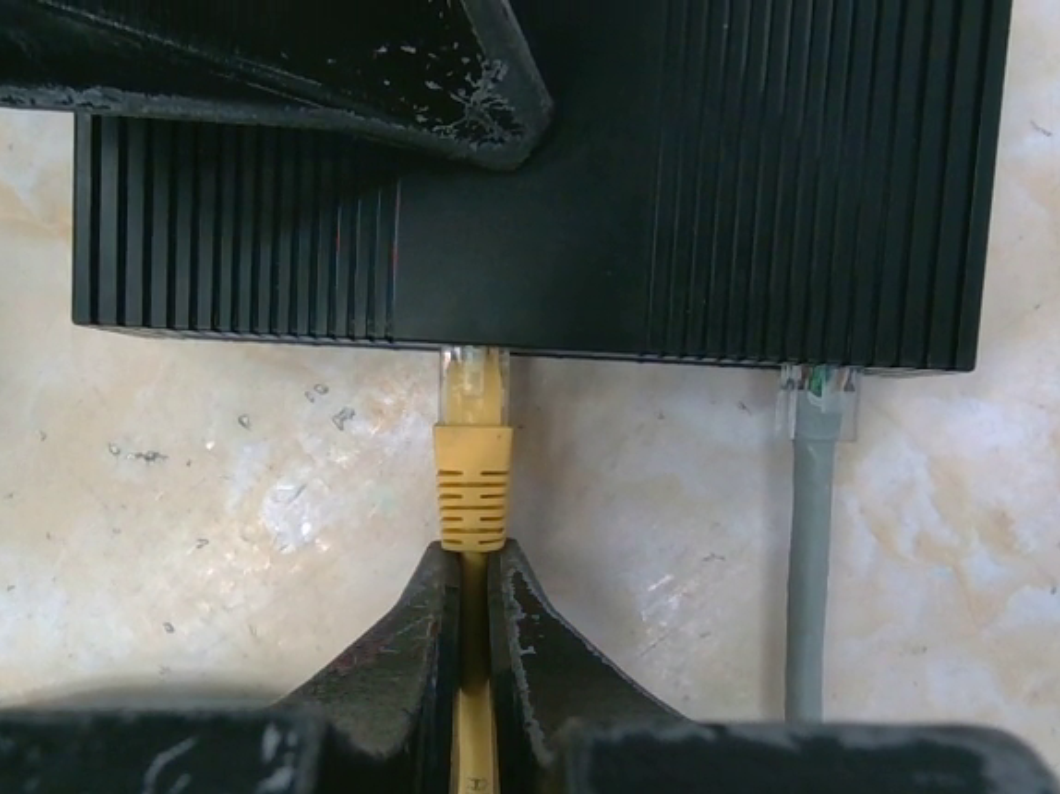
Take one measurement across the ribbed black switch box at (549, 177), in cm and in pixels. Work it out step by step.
Actual size ≈ 13.8 cm
Edge pixels: (76, 169), (990, 186)
Size in pixels = √((990 − 76)² + (186 − 169)²) = 914 px
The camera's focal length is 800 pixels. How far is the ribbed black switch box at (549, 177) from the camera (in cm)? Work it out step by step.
Depth = focal length × actual size / size in pixels = 800 × 13.8 / 914 = 12.1 cm
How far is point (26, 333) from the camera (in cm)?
15.1
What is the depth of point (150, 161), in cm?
12.3
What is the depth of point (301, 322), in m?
0.12
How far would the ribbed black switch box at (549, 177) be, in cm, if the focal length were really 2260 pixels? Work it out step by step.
Depth = focal length × actual size / size in pixels = 2260 × 13.8 / 914 = 34.1 cm
